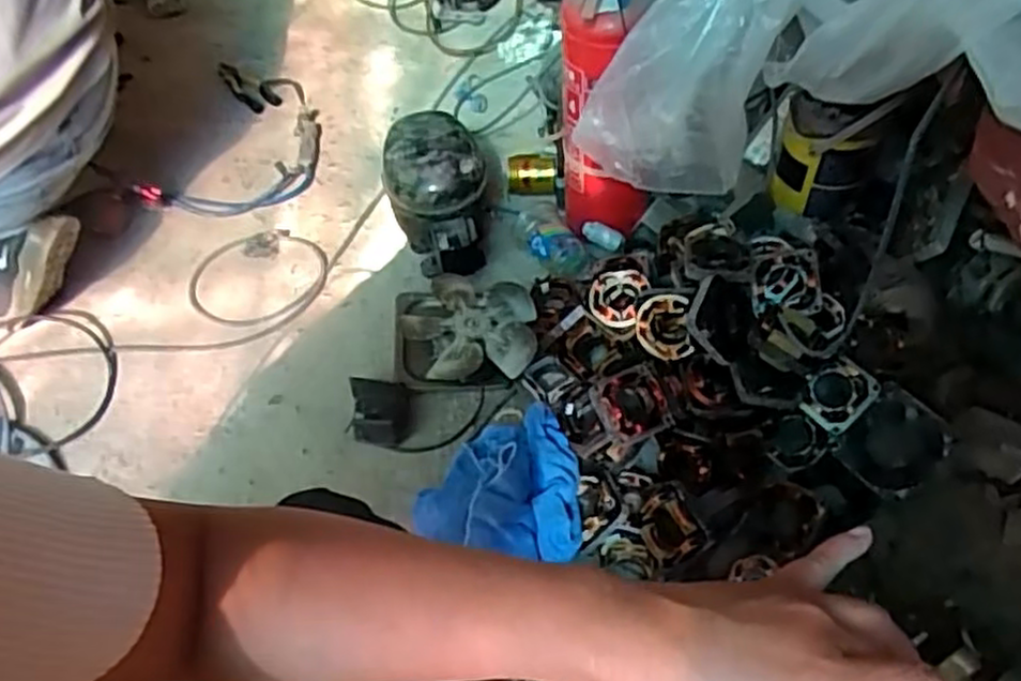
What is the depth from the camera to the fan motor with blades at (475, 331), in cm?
108.9
